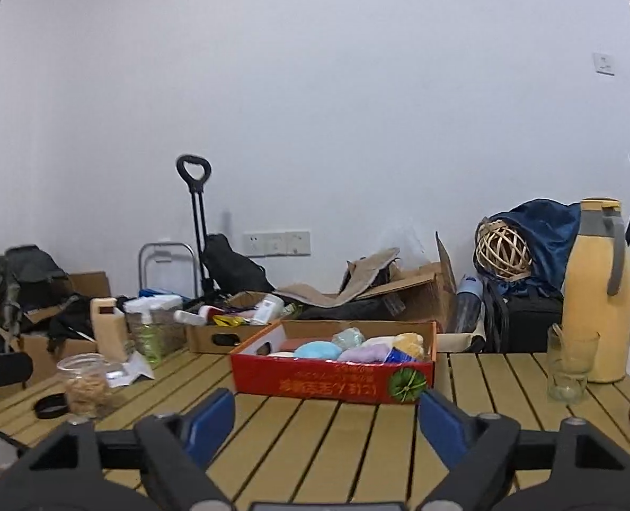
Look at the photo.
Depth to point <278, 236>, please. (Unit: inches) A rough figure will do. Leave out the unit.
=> 57
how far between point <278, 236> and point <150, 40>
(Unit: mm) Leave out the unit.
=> 1116
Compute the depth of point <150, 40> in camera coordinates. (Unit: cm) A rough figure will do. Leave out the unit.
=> 150
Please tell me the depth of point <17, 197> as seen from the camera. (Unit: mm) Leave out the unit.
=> 1641
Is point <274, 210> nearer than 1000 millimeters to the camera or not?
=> No.
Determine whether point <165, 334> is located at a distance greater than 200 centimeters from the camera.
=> No.
